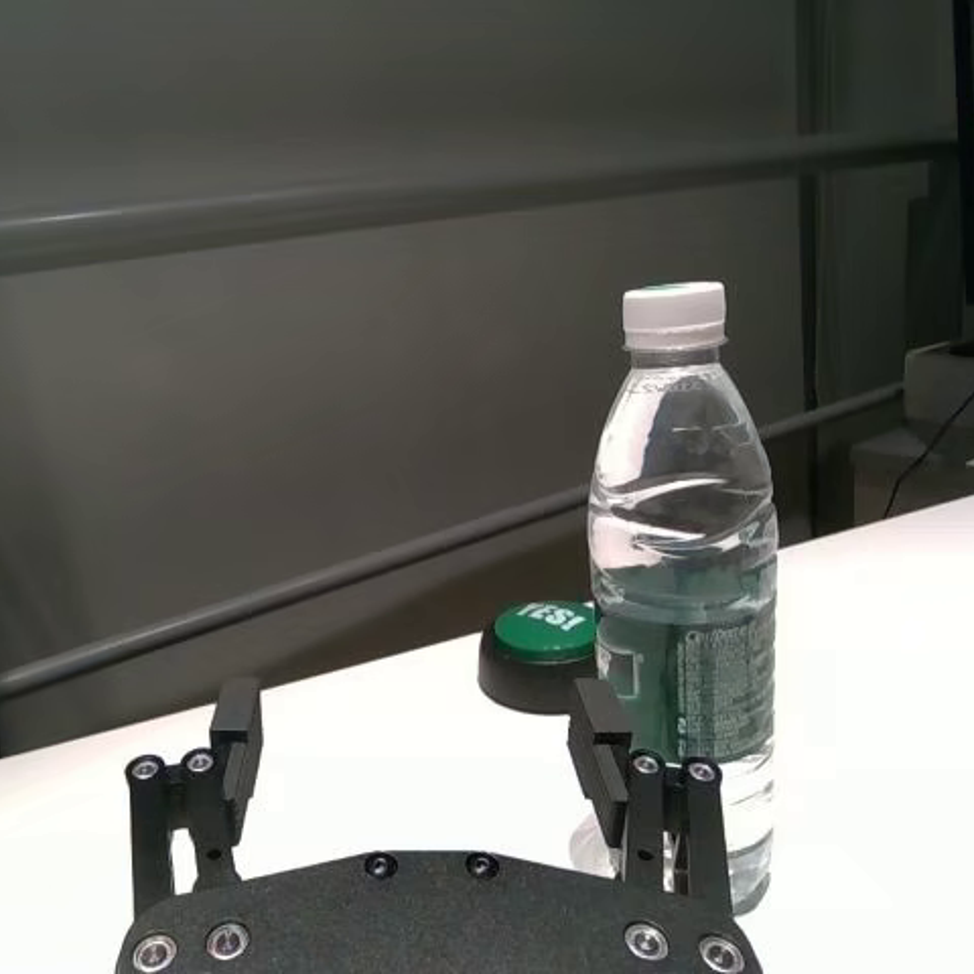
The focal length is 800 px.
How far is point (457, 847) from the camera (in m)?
0.349
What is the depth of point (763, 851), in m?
0.293
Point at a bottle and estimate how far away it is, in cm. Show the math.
Location: (680, 498)
Opposite edges: (595, 597), (774, 597)
Size in pixels = 774 - 595 = 179 px
Real size ≈ 5.8 cm
Distance from the camera = focal length * real size / size in pixels = 800 * 5.8 / 179 = 25.9 cm
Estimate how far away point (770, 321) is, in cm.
126.2
